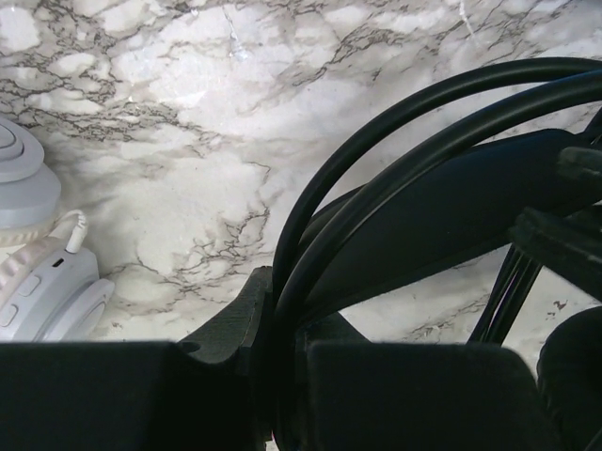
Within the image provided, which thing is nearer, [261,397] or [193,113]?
[261,397]

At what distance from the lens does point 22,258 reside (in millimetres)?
190

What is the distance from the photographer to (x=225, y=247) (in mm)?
250

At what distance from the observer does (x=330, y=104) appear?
0.218 m

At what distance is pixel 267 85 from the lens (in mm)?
213

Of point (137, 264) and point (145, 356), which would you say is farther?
point (137, 264)

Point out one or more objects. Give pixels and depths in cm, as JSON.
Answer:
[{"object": "white headphones", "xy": [38, 273], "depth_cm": 18.9}]

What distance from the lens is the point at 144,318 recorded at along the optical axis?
10.56 inches

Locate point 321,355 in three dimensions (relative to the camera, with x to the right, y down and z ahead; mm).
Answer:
(2, 12, 34)

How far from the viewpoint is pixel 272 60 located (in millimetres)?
208

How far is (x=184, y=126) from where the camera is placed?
0.220 m

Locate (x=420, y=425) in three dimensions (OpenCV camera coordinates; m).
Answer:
(0.010, 0.016, 0.030)

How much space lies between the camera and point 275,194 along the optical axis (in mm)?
237

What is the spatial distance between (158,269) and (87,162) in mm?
82

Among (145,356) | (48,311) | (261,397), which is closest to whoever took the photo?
(145,356)

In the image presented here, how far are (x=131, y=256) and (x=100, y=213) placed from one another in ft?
0.114

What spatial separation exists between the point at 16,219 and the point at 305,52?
6.83 inches

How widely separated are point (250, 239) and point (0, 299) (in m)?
0.136
